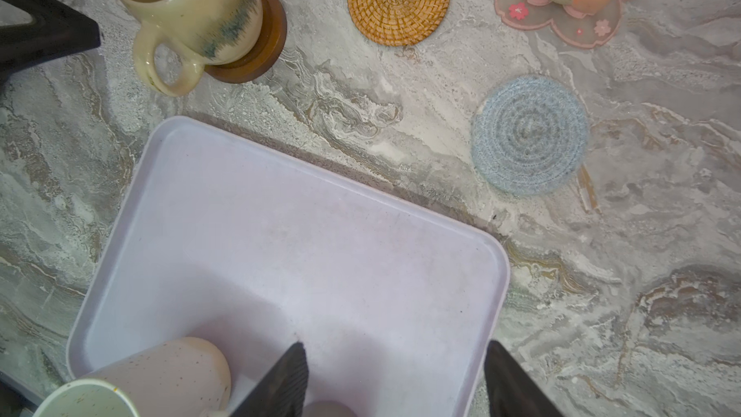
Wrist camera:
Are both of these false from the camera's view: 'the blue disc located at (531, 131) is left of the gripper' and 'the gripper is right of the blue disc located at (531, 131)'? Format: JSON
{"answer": "yes"}
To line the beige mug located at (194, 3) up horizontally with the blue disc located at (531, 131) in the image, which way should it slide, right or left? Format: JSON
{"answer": "right"}
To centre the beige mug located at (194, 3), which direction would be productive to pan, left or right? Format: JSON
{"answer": "left"}
